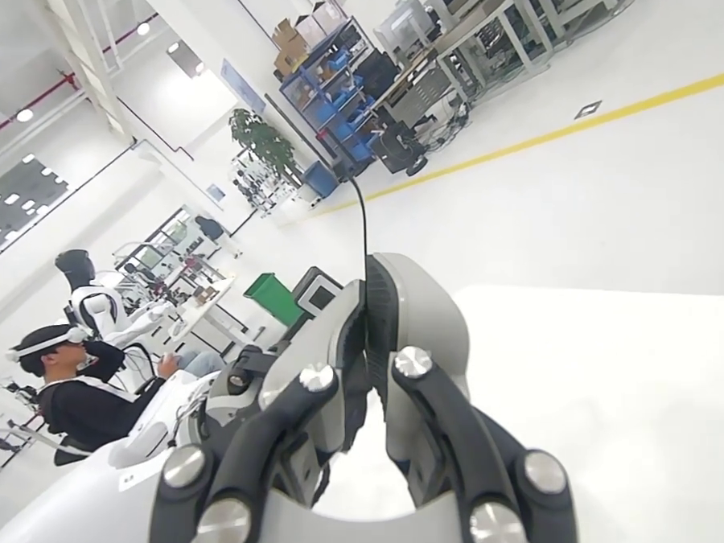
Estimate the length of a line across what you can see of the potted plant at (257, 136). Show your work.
Actual size ≈ 125.1 cm
Opposite edges: (231, 115), (297, 168)
Apparent size = √((297 - 231)² + (168 - 115)²) = 85 px
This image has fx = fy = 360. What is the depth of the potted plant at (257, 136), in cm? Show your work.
Depth = focal length · actual size / apparent size = 360 · 125.1 / 85 = 529.8 cm
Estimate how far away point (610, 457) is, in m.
0.289
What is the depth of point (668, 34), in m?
2.121
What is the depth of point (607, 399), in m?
0.322
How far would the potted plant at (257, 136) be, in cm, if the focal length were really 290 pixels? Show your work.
Depth = focal length · actual size / apparent size = 290 · 125.1 / 85 = 426.8 cm
